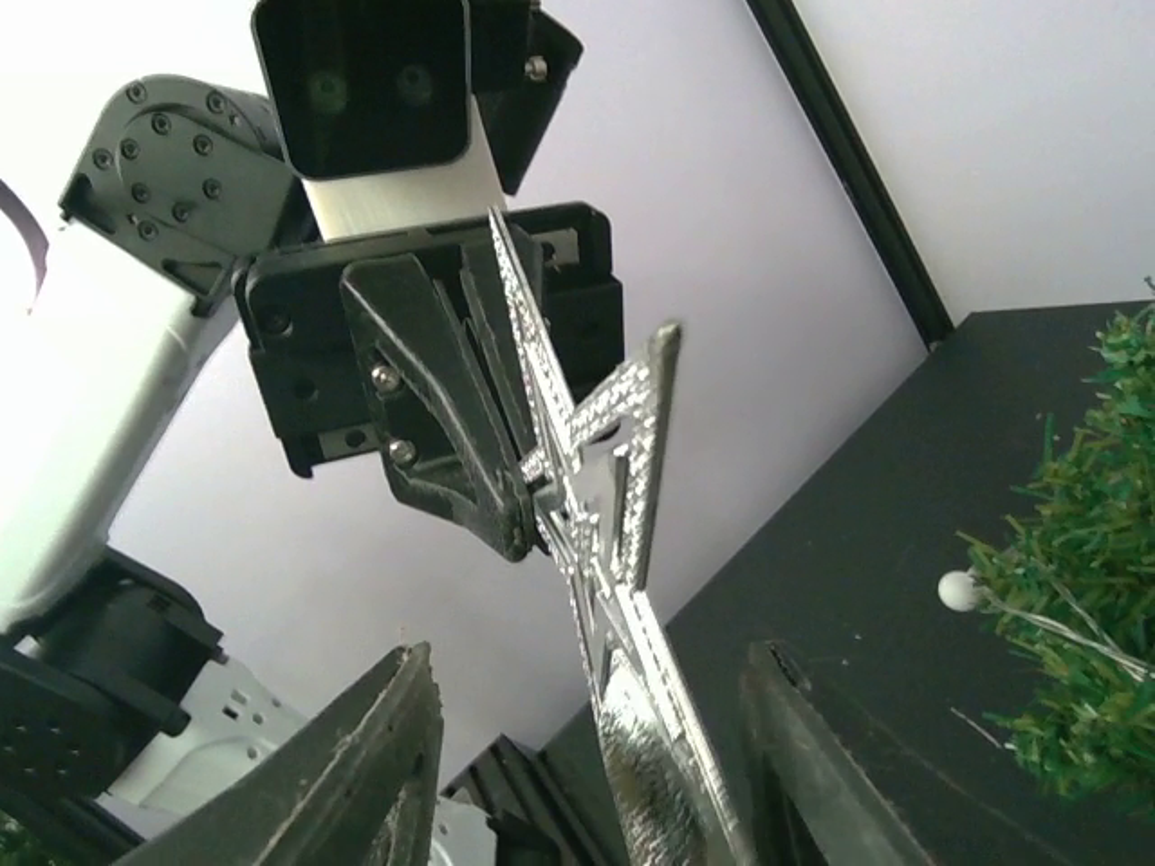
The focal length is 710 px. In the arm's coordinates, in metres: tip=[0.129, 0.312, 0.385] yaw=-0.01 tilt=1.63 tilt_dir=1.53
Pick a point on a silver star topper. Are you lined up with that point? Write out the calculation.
Silver star topper: at (646, 702)
Spot straight below the gripper: (593, 684)
Offset right in the picture: about 0.008 m
Offset up in the picture: about -0.010 m
Picture right, in the arm's axes = (cos(yaw), sin(yaw)) = (cos(-0.01), sin(-0.01)) = (1.000, -0.010)
Picture up, in the arm's axes = (-sin(yaw), cos(yaw)) = (0.010, 1.000)
Move = offset right * picture right + offset up * picture up = 0.008 * (1.000, -0.010) + (-0.010) * (0.010, 1.000) = (0.008, -0.010) m
Goal = tip + move = (0.129, 0.312) + (0.008, -0.010) = (0.137, 0.302) m
Distance to move = sqrt(0.008^2 + (-0.010)^2) = 0.013 m
Lined up (within 0.02 m)? 0.013 < 0.02, so yes
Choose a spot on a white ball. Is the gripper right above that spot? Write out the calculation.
White ball: at (951, 590)
Spot straight below the gripper: (593, 684)
Offset right in the picture: about 0.063 m
Offset up in the picture: about 0.163 m
Picture right, in the arm's axes = (cos(yaw), sin(yaw)) = (cos(-0.01), sin(-0.01)) = (1.000, -0.010)
Picture up, in the arm's axes = (-sin(yaw), cos(yaw)) = (0.010, 1.000)
Move = offset right * picture right + offset up * picture up = 0.063 * (1.000, -0.010) + 0.163 * (0.010, 1.000) = (0.065, 0.162) m
Goal = tip + move = (0.129, 0.312) + (0.065, 0.162) = (0.194, 0.474) m
Distance to move = sqrt(0.065^2 + 0.162^2) = 0.175 m
Lined up (within 0.02 m)? 0.175 >= 0.02, so no
